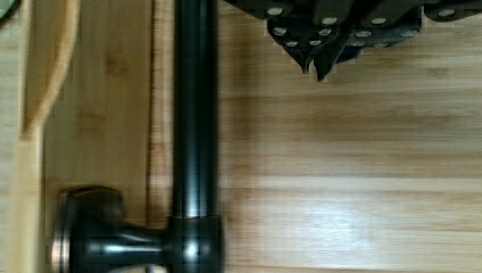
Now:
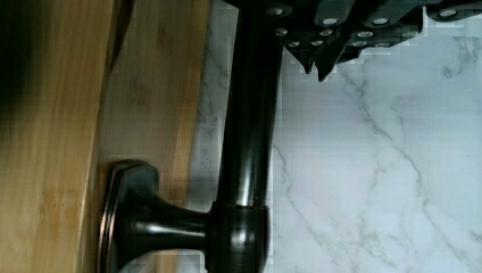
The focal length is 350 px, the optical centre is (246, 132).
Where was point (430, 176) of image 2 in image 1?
hidden
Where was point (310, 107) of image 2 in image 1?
out of view
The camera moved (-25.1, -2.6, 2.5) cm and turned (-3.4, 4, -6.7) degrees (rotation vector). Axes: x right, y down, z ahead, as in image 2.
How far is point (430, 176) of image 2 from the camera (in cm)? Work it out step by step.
Same point in image 1: hidden, so can't triangulate
Estimated depth ≈ 21.7 cm
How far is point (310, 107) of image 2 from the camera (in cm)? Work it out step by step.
Same point in image 1: out of view, so can't triangulate
Estimated depth ≈ 22.8 cm
